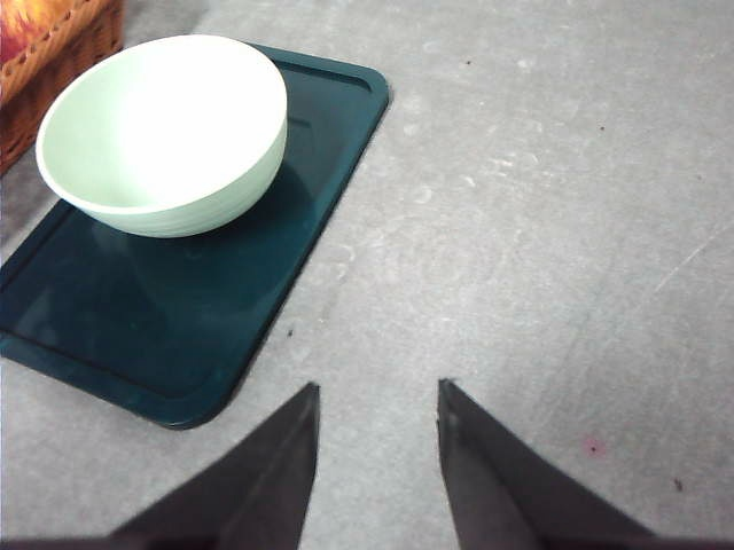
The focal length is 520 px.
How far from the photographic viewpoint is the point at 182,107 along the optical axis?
0.33 m

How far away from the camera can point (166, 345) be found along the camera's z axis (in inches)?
10.67

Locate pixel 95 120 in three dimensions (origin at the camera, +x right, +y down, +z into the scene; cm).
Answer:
(-16.4, -8.9, 30.4)

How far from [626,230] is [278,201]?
0.20 m

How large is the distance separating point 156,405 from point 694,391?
0.843ft

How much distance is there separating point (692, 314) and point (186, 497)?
0.887 ft

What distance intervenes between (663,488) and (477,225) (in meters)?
0.16

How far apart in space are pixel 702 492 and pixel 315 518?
6.65 inches

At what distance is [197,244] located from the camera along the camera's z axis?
0.997ft

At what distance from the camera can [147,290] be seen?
29.0 cm

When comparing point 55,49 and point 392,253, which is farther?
point 55,49

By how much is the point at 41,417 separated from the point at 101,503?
0.06 meters

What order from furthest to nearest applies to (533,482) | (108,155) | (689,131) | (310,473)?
(689,131)
(108,155)
(310,473)
(533,482)

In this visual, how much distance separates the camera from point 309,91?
1.205 ft

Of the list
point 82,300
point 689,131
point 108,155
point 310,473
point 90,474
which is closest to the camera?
point 310,473

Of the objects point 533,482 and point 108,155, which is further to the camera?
point 108,155

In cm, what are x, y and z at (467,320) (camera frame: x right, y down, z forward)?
(4.8, 2.5, 27.4)

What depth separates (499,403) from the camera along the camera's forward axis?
9.86 inches

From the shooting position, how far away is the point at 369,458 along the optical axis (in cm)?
24.1

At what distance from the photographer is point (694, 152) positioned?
12.69 inches

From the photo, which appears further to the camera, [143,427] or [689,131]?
[689,131]

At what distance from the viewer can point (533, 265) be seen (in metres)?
0.29

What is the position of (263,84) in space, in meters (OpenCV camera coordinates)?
(-0.066, -0.109, 0.300)
